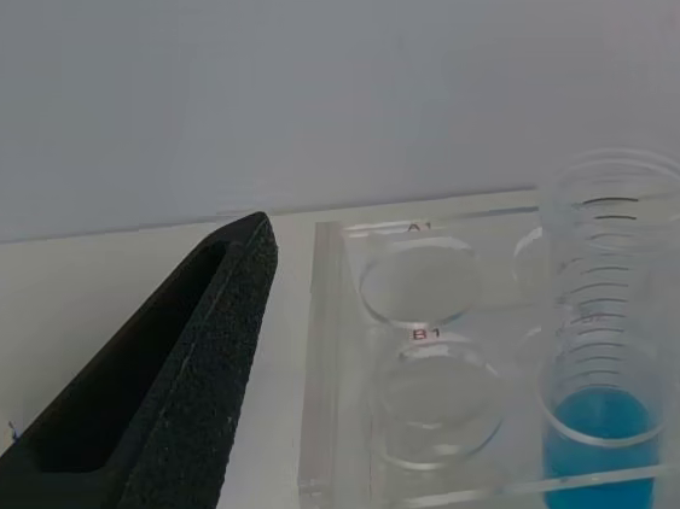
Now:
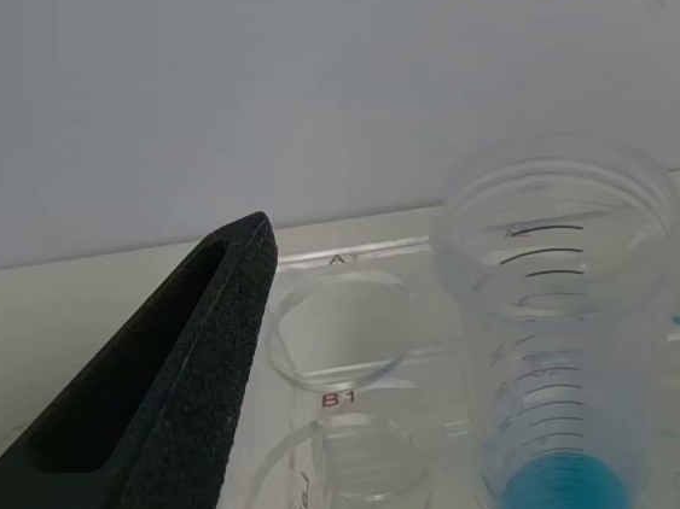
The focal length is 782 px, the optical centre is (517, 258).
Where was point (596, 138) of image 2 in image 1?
[613, 137]
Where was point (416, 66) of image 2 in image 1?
[468, 68]
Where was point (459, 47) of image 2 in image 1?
[506, 53]
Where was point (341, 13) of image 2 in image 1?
[411, 20]
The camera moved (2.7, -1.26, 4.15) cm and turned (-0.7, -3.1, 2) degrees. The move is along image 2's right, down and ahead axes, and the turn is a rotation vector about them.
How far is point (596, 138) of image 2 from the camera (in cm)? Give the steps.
Match in image 1: (613, 137)
Lens distortion: small
Without the rotation = (613, 137) rotated by (0.7, 3.1, -2) degrees = (652, 122)
Parallax in x = 652 − 596 = 56 px
Pixels from centre = 652 − 517 = 135 px
Depth = (focal length × move right − pixels from centre × move ahead) / parallax = (782 × 2.7 − 135 × 4.15) / 56 = (2111.4 − 560.25) / 56 = 1551.15 / 56 = 27.7 cm
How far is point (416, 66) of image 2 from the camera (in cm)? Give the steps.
Match in image 1: (468, 68)
Lens distortion: small
Without the rotation = (468, 68) rotated by (0.7, 3.1, -2) degrees = (504, 59)
Parallax in x = 504 − 416 = 88 px
Pixels from centre = 504 − 517 = -13 px
Depth = (focal length × move right − pixels from centre × move ahead) / parallax = (782 × 2.7 − (-13) × 4.15) / 88 = (2111.4 − (-53.95)) / 88 = 2165.35 / 88 = 24.6 cm
